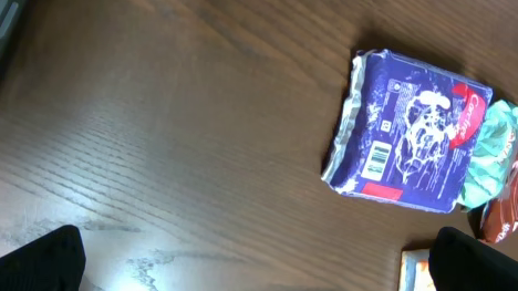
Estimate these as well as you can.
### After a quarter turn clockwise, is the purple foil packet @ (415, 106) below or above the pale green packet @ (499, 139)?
above

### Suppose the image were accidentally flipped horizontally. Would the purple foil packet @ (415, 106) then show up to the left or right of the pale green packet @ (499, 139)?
right

